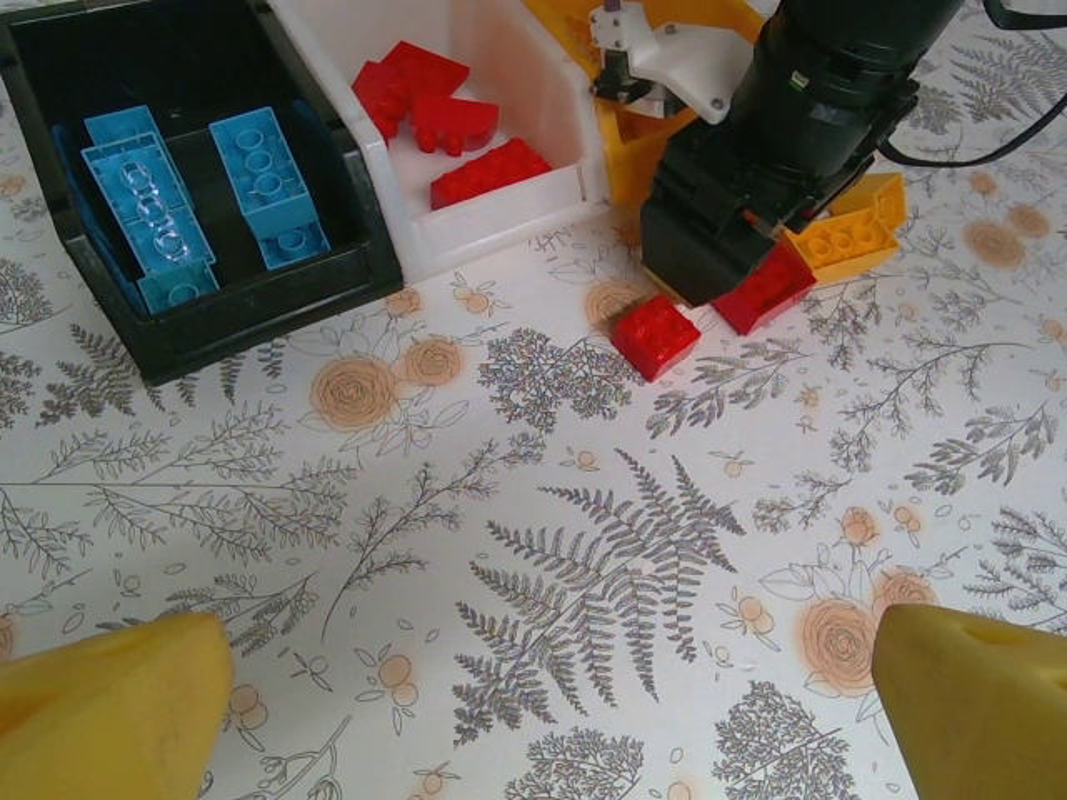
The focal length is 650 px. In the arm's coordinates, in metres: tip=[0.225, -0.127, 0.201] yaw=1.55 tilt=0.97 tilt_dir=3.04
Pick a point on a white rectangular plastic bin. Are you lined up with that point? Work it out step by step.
White rectangular plastic bin: at (524, 74)
Going straight down, the gripper lands at: (492, 720)
Offset right in the image ≈ 0.005 m
Offset up in the image ≈ 0.311 m
Image right, in the arm's axes = (cos(yaw), sin(yaw)) = (cos(1.55), sin(1.55)) = (0.021, 1.000)
Image up, in the arm's axes = (-sin(yaw), cos(yaw)) = (-1.000, 0.021)
Move = offset right · image right + offset up · image up = 0.005 · (0.021, 1.000) + 0.311 · (-1.000, 0.021) = (-0.311, 0.012) m
Target = tip + move = (0.225, -0.127) + (-0.311, 0.012) = (-0.086, -0.115) m
Length of the move = √((-0.311)² + 0.012²) = 0.311 m
Lined up (within 0.02 m)? 0.311 ≥ 0.02, so no
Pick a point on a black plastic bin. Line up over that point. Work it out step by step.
Black plastic bin: at (202, 62)
Going straight down, the gripper lands at: (492, 720)
Offset right in the image ≈ -0.168 m
Offset up in the image ≈ 0.312 m
Image right, in the arm's axes = (cos(yaw), sin(yaw)) = (cos(1.55), sin(1.55)) = (0.021, 1.000)
Image up, in the arm's axes = (-sin(yaw), cos(yaw)) = (-1.000, 0.021)
Move = offset right · image right + offset up · image up = -0.168 · (0.021, 1.000) + 0.312 · (-1.000, 0.021) = (-0.316, -0.161) m
Target = tip + move = (0.225, -0.127) + (-0.316, -0.161) = (-0.091, -0.288) m
Length of the move = √((-0.316)² + (-0.161)²) = 0.355 m
Lined up to begin with (within 0.02 m)? 0.355 ≥ 0.02, so no
